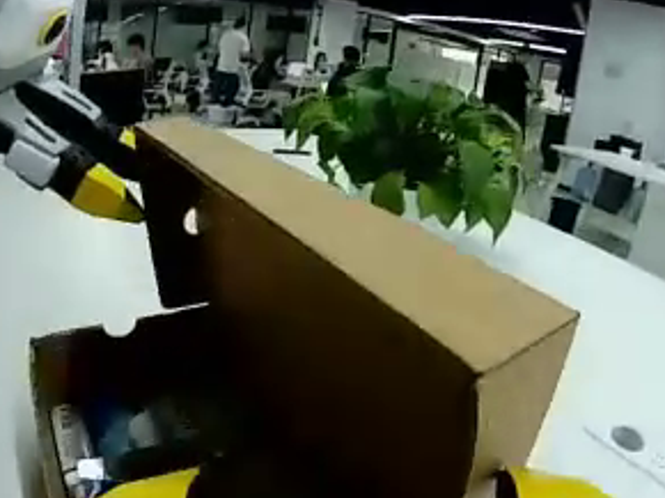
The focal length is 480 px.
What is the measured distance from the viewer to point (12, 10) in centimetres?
20.8

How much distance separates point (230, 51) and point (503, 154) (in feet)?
18.941

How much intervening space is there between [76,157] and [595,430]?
0.500 m

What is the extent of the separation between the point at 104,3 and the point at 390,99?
6644 mm

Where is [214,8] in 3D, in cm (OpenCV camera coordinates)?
(-164.7, -333.5, 596.8)

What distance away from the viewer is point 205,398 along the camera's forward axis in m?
0.355

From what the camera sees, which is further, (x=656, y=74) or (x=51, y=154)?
(x=656, y=74)

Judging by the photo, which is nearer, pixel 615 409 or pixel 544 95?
pixel 615 409

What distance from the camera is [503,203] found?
2.124 ft

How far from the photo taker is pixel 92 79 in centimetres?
242.9

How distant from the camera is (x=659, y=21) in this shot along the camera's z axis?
4190mm

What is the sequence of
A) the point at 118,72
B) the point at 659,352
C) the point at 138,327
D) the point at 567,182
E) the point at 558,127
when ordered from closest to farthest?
1. the point at 138,327
2. the point at 659,352
3. the point at 118,72
4. the point at 567,182
5. the point at 558,127

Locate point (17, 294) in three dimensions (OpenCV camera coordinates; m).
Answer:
(-0.402, 0.055, 0.520)

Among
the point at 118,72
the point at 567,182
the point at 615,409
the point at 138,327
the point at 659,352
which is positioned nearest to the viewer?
the point at 138,327

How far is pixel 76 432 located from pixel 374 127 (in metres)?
0.498

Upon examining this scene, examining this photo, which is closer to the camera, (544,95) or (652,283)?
(652,283)

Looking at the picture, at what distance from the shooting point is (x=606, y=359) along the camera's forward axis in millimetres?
539

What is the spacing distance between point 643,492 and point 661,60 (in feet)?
19.007

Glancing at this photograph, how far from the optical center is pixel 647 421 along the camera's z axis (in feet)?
1.380

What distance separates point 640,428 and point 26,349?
65.5 centimetres

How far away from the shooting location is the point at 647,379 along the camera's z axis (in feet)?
1.627

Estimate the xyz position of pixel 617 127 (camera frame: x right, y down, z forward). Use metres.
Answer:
(3.295, -1.444, 4.792)

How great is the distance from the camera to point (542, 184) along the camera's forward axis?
436.2cm
